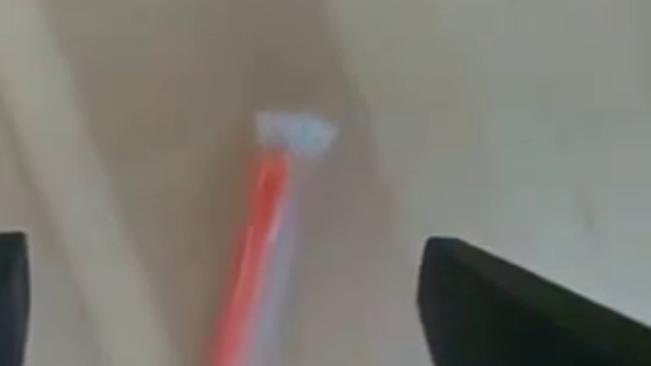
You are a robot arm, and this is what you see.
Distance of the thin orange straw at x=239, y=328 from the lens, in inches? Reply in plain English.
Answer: Along the camera's viewing axis, the thin orange straw at x=239, y=328 is 5 in out.
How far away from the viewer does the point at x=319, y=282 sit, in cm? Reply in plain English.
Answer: Looking through the camera, the point at x=319, y=282 is about 14 cm away.
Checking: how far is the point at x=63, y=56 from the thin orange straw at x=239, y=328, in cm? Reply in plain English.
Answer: The point at x=63, y=56 and the thin orange straw at x=239, y=328 sit about 6 cm from each other.
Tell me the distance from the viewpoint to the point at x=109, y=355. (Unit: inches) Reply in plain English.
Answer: The estimated depth of the point at x=109, y=355 from the camera is 5 in.
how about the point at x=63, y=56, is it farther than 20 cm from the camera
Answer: nope
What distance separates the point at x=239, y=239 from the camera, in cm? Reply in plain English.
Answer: The z-distance from the camera to the point at x=239, y=239 is 13 cm.
